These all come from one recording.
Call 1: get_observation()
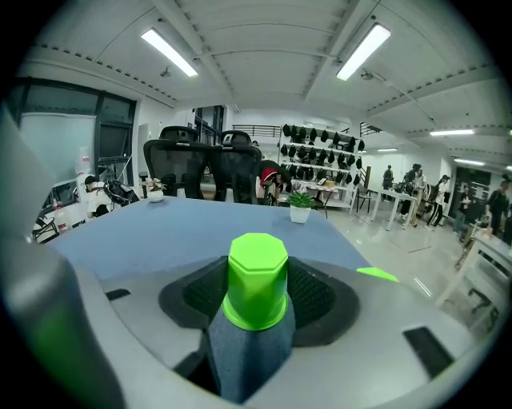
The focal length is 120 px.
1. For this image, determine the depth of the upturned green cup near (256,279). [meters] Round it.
0.08 metres
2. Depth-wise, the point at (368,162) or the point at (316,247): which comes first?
the point at (316,247)
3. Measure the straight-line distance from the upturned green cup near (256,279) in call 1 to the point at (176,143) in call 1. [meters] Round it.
0.94 metres
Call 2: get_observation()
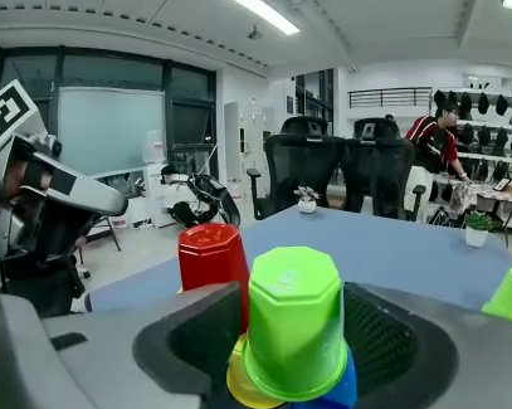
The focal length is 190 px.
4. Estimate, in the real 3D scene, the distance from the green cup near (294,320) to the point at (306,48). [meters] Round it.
4.02 metres
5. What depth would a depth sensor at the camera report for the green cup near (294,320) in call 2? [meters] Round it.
0.08 metres
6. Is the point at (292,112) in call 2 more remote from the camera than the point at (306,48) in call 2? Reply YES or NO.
YES
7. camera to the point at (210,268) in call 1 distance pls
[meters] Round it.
0.07 metres
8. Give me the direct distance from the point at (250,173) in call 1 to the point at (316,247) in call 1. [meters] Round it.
0.89 metres
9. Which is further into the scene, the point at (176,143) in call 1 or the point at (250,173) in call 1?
the point at (250,173) in call 1
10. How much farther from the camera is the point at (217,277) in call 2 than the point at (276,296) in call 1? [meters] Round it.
0.05 metres
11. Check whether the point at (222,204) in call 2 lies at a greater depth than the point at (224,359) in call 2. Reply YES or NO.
YES
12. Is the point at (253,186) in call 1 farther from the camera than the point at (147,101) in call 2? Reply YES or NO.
NO
